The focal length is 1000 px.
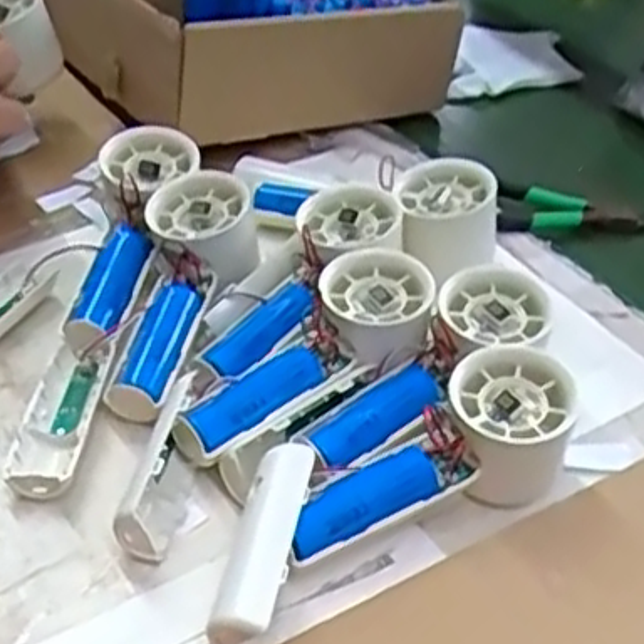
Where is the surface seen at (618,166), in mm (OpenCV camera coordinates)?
(212, -111, 739)

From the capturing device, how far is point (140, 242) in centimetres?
56.1

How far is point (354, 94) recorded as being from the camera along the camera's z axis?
0.720 meters

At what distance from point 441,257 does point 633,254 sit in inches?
6.48

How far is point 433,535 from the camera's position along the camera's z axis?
46.4cm

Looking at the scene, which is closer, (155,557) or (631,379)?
(155,557)

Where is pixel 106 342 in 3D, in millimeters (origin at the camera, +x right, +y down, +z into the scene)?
(-111, 11, 513)

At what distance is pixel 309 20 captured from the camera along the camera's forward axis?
2.156 ft

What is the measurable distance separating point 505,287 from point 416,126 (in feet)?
0.894

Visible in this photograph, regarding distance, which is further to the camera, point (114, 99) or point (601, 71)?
point (601, 71)

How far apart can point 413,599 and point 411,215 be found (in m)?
0.222

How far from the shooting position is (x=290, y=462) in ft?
1.447

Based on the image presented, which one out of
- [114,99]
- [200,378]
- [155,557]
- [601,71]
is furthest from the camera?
[601,71]

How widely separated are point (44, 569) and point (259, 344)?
15.6 centimetres

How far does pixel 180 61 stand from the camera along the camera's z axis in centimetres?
61.5

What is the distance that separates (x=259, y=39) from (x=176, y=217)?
0.154 m

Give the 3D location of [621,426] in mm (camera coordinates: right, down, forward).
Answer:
(152, 54, 515)

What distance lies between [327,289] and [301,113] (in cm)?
22.5

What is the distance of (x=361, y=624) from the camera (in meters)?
0.412

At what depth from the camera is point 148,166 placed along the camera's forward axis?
58.4 cm

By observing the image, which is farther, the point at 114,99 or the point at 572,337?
the point at 114,99

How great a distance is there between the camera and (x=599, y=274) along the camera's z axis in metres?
0.630

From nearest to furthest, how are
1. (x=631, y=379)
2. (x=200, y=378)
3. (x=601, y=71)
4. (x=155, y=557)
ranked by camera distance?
(x=155, y=557)
(x=200, y=378)
(x=631, y=379)
(x=601, y=71)
